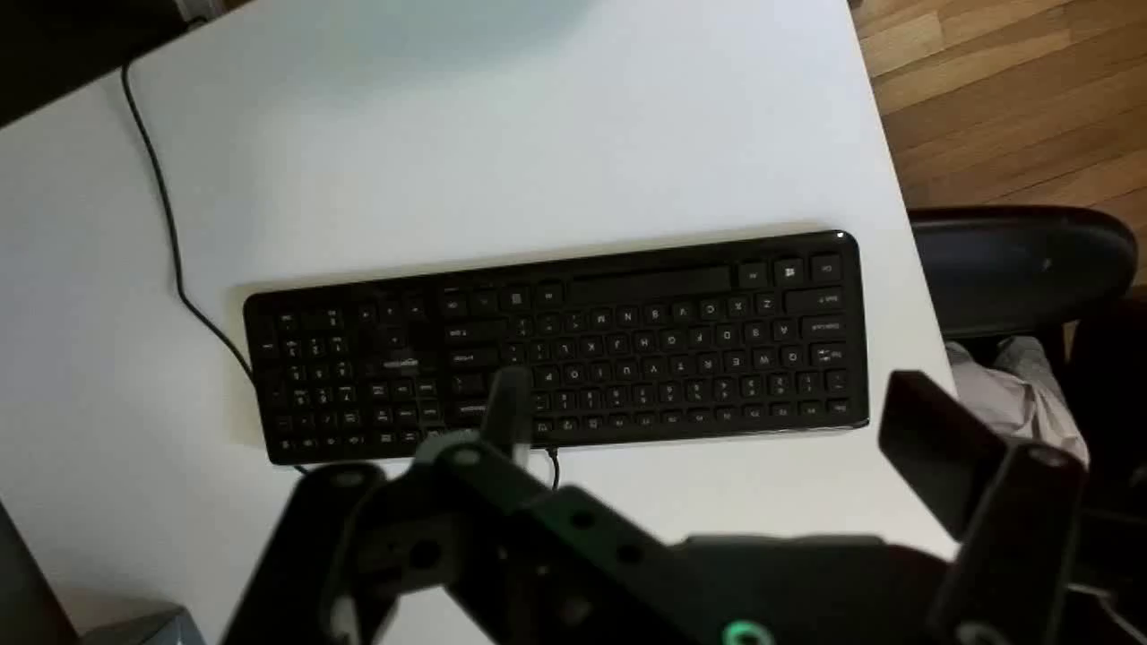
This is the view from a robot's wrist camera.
what length is the keyboard
In centimetres, please.
Answer: 45.0 cm.
The keyboard — how wide is it in reality? In centimetres, please.
Answer: 13.6 cm.
Where along the depth axis is the keyboard, counting from the camera? In centimetres, please.
Answer: 45.8 cm.
